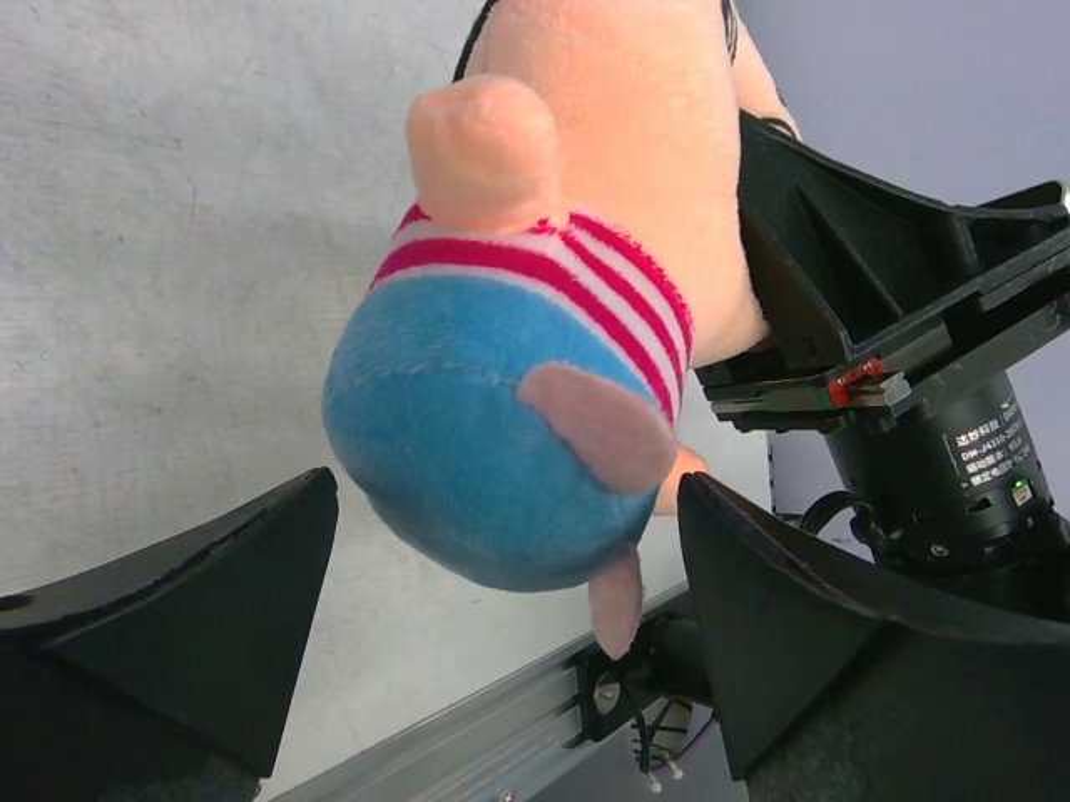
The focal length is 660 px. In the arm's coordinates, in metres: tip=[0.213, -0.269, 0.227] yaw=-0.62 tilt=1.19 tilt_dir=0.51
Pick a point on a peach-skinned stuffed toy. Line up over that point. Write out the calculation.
Peach-skinned stuffed toy: pixel (562, 271)
Where the gripper would land: (182, 479)
Error right in the image ~ -0.021 m (measured parallel to the ground, though from here the point appears right of the landing spot)
Error up in the image ~ 0.038 m
Image right, in the arm's axes = (cos(yaw), sin(yaw)) = (cos(-0.62), sin(-0.62)) = (0.814, -0.581)
Image up, in the arm's axes = (-sin(yaw), cos(yaw)) = (0.581, 0.814)
Move = error right * image right + error up * image up = -0.021 * (0.814, -0.581) + 0.038 * (0.581, 0.814) = (0.005, 0.043) m
New position = tip + move = (0.213, -0.269) + (0.005, 0.043) = (0.218, -0.226) m
Distance to move = sqrt(0.005**2 + 0.043**2) = 0.043 m
Already lined up (within 0.02 m)? 0.043 >= 0.02, so no
